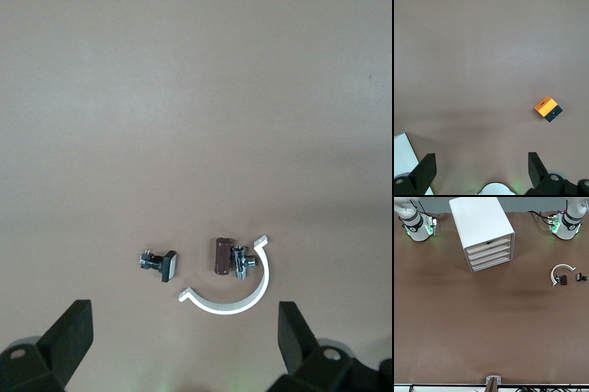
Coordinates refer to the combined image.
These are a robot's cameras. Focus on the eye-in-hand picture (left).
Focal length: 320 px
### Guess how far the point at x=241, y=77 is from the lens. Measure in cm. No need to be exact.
50 cm

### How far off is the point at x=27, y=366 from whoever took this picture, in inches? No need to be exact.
4 in

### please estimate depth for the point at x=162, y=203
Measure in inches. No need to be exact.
22 in

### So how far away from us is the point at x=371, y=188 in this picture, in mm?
522 mm

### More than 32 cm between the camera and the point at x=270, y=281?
Yes

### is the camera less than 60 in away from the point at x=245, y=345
Yes

